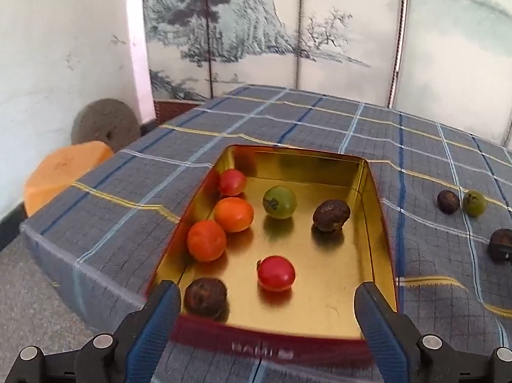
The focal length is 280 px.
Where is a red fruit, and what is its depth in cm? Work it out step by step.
Pixel: (275, 273)
Edge pixels: (257, 274), (295, 274)
Size in pixels = 295 - 257 = 38 px
Physical size: about 3.2 cm
Depth = focal length * physical size / size in pixels = 280 * 3.2 / 38 = 23.6 cm
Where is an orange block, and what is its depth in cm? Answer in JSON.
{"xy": [64, 174], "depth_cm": 68.8}
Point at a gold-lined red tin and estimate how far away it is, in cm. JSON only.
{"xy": [380, 229], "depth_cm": 24.3}
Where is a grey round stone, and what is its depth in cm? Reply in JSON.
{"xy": [105, 124], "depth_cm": 138.2}
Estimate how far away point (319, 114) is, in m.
0.574
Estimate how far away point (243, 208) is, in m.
0.278
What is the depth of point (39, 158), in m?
1.123
